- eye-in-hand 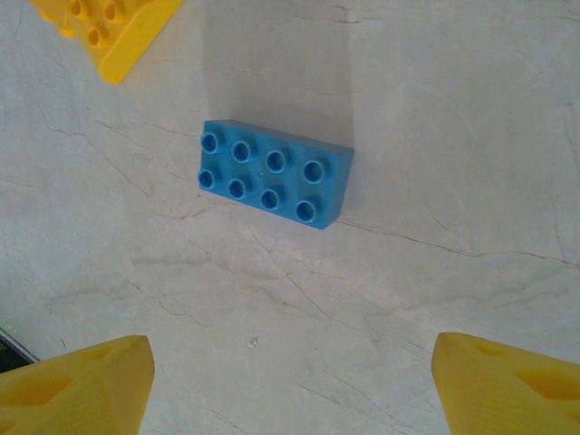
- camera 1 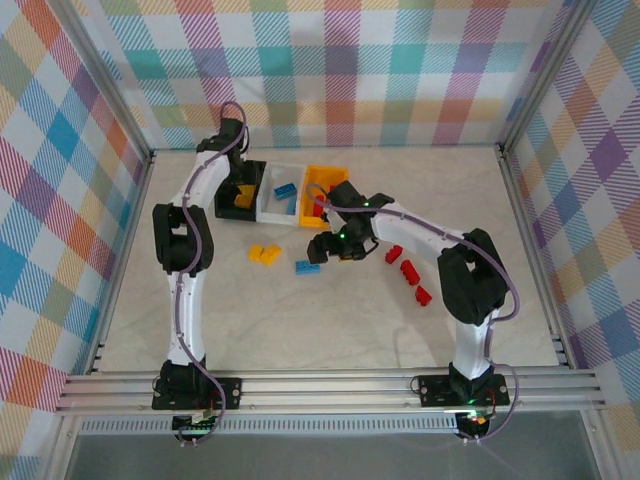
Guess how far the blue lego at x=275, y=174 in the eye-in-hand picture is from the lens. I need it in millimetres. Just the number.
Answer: 145
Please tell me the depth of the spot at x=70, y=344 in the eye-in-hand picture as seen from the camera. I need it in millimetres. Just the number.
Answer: 298
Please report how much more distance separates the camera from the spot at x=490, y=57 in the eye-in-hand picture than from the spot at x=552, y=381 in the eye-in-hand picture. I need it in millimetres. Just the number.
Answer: 49
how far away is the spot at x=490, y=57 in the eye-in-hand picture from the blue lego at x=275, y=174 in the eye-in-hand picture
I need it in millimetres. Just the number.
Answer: 86
